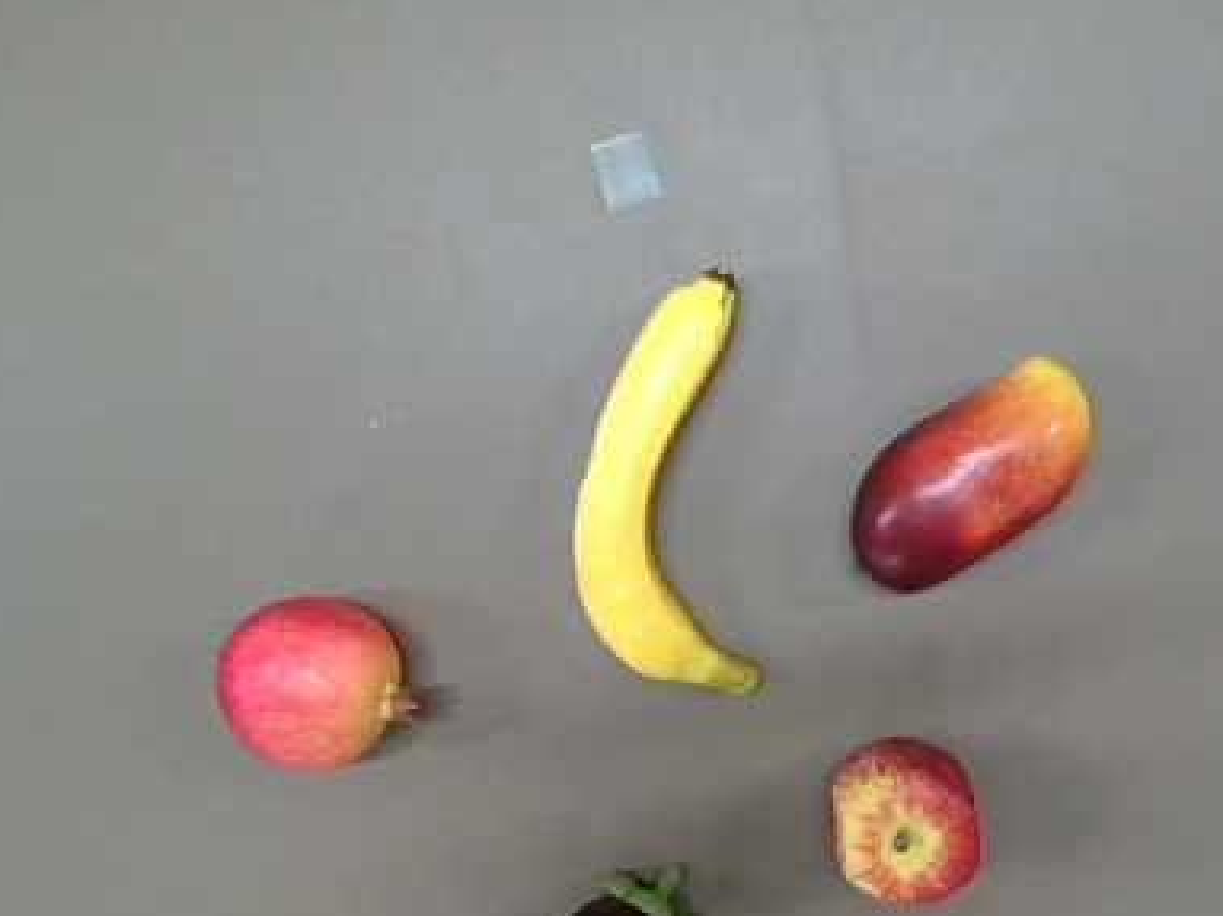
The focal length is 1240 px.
Where in the image can you see a banana?
(x=640, y=493)

Where in the image can you see an apple?
(x=905, y=825)

